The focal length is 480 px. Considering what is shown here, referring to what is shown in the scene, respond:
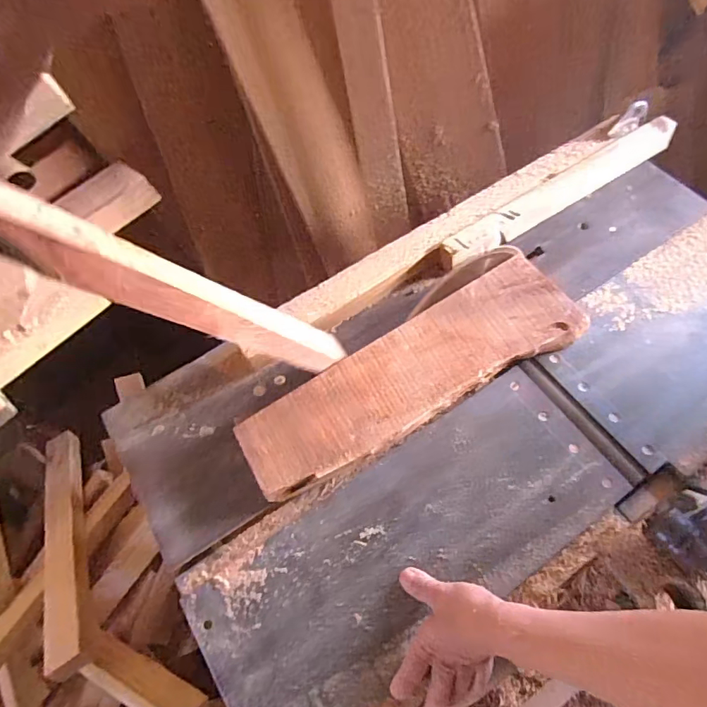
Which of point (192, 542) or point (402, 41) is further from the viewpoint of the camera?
point (402, 41)

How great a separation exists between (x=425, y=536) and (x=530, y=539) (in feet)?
0.39

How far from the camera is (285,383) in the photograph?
0.67m

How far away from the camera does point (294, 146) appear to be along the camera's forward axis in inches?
33.56

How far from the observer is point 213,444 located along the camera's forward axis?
25.09 inches

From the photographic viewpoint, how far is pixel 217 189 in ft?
2.89

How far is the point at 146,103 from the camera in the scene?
783mm

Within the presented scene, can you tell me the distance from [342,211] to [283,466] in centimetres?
53.1

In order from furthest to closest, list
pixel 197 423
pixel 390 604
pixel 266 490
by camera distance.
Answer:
pixel 197 423, pixel 266 490, pixel 390 604

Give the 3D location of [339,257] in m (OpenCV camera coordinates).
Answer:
(-0.021, -0.183, 0.969)

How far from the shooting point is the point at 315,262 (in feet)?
3.17

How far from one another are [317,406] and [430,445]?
5.76 inches

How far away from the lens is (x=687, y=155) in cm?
105.8

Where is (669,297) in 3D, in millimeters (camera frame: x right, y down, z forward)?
(448, -79, 634)

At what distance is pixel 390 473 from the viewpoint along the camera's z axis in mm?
573

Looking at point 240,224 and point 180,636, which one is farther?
point 240,224

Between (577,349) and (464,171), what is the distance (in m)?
0.43

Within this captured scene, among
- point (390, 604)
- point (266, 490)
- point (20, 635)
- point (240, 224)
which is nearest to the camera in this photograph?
point (390, 604)

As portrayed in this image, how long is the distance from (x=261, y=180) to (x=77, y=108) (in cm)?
26.2

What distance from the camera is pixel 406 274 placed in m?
0.70

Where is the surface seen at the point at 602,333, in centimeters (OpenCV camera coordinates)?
(34.1, -2.7, 62.3)

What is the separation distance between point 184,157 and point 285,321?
43.5cm

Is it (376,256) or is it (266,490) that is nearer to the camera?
(266,490)
